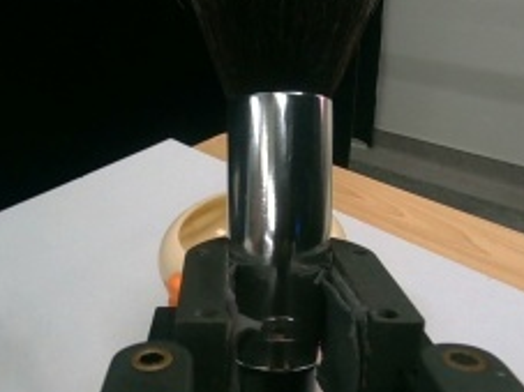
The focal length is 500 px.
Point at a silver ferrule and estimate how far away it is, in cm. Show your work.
Location: (280, 127)
Edges: (280, 93), (280, 266)
Size in the image = 266 − 93 = 173 px
Physical size ≈ 3.1 cm
Distance from the camera = focal length × physical size / size in the image = 500 × 3.1 / 173 = 9.0 cm
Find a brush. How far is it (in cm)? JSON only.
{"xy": [294, 58], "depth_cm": 8.5}
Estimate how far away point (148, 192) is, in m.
0.513
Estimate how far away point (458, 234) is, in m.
0.439
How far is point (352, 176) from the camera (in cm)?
53.3
